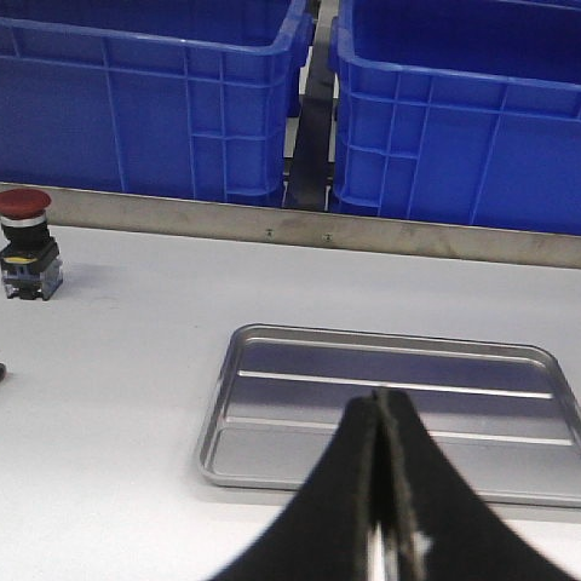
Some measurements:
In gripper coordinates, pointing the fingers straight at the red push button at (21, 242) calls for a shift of 25 cm left and 6 cm down.
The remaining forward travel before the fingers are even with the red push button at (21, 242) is 31 cm.
